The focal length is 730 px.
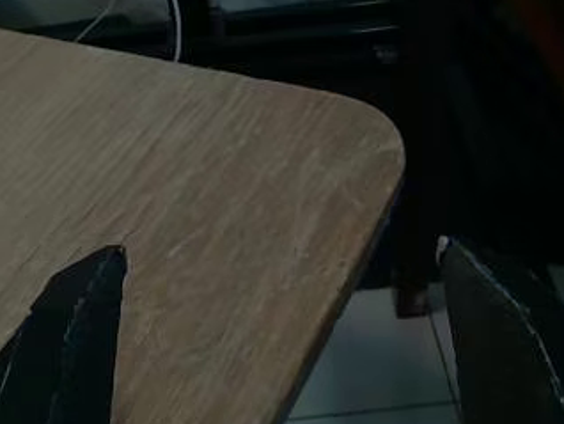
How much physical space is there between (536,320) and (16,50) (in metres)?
0.228

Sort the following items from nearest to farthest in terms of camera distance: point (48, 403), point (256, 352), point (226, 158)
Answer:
1. point (48, 403)
2. point (256, 352)
3. point (226, 158)

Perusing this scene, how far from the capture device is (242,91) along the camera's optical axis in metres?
0.226

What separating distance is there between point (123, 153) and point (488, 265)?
0.445 feet

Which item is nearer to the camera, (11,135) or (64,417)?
(64,417)

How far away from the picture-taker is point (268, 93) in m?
0.224

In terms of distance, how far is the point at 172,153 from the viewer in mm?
209

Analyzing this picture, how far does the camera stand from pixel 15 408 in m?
0.075

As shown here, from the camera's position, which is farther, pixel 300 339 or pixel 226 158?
pixel 226 158

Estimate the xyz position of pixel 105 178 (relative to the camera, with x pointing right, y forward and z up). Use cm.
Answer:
(-5.0, 20.5, 0.9)

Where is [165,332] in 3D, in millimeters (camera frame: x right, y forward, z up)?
(-26, 165, -27)

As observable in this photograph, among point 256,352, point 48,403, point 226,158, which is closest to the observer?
point 48,403

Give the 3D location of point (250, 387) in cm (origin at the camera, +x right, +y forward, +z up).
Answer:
(-0.6, 15.2, -3.6)

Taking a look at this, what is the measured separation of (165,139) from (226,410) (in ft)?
0.302

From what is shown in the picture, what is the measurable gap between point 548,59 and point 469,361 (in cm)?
23.5

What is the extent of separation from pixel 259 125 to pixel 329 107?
21 mm

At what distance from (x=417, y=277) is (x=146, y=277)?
815mm

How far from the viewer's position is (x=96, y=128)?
8.74 inches

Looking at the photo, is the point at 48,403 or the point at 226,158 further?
the point at 226,158

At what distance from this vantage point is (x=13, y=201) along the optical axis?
7.95 inches

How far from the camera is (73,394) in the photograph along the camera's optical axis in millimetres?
80

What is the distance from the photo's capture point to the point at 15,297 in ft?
0.580

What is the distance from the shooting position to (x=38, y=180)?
0.680 feet
